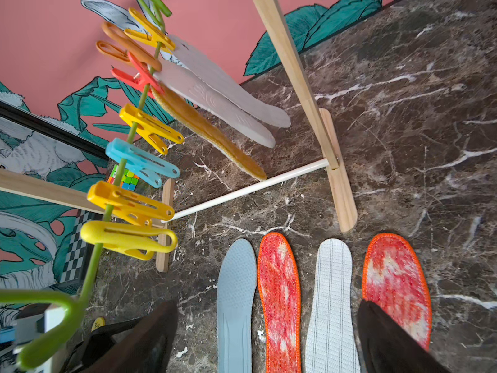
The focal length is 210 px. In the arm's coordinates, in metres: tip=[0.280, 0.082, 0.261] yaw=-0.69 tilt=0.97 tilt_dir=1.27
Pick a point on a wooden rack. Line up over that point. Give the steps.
Wooden rack: pixel (292, 71)
Where the gripper would land: (349, 296)
Error right in the picture ≈ 0.008 m, after correcting for the viewing angle (in raw pixels, the point is left of the landing spot)
Error up in the picture ≈ 0.173 m
Picture right, in the arm's axes = (cos(yaw), sin(yaw)) = (cos(-0.69), sin(-0.69)) = (0.771, -0.637)
Picture up, in the arm's axes = (-sin(yaw), cos(yaw)) = (0.637, 0.771)
Move = error right * picture right + error up * picture up = 0.008 * (0.771, -0.637) + 0.173 * (0.637, 0.771) = (0.116, 0.128) m
Target = tip + move = (0.280, 0.082) + (0.116, 0.128) = (0.396, 0.210) m
Distance to move = sqrt(0.116^2 + 0.128^2) = 0.173 m
Lined up already (within 0.02 m)? 0.173 >= 0.02, so no
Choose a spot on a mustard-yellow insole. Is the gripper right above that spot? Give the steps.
Mustard-yellow insole: pixel (207, 131)
Where the gripper would land: (349, 296)
Error right in the picture ≈ -0.122 m
Error up in the picture ≈ 0.183 m
Picture right, in the arm's axes = (cos(yaw), sin(yaw)) = (cos(-0.69), sin(-0.69)) = (0.771, -0.637)
Picture up, in the arm's axes = (-sin(yaw), cos(yaw)) = (0.637, 0.771)
Move = error right * picture right + error up * picture up = -0.122 * (0.771, -0.637) + 0.183 * (0.637, 0.771) = (0.023, 0.219) m
Target = tip + move = (0.280, 0.082) + (0.023, 0.219) = (0.303, 0.301) m
Distance to move = sqrt(0.023^2 + 0.219^2) = 0.220 m
Lined up (within 0.02 m)? 0.220 >= 0.02, so no
